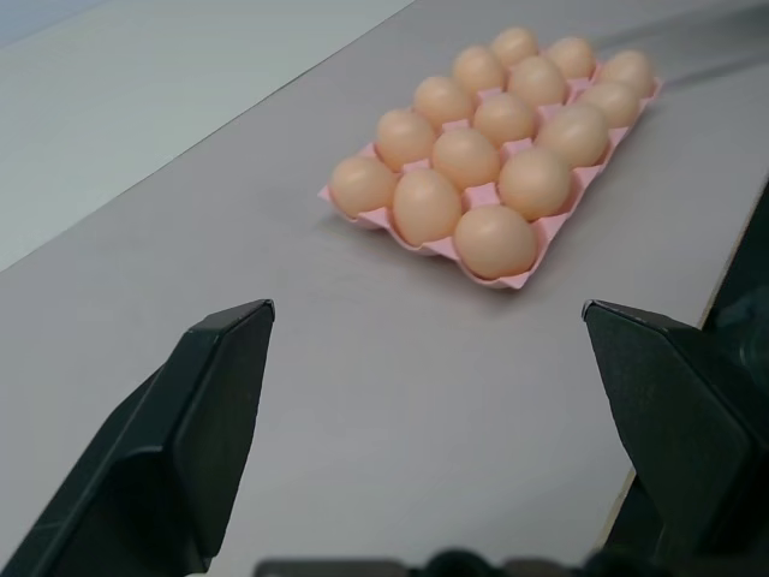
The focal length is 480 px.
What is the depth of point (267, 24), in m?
0.515
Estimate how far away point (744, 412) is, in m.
0.061
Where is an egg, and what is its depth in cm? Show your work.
Position in the image: (495, 241)
Edges: (454, 242), (536, 242)
Apparent span = 536 - 454 = 82 px
Real span ~ 4.1 cm
Depth = focal length * real span / apparent span = 480 * 4.1 / 82 = 24.0 cm
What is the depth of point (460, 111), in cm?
31.0
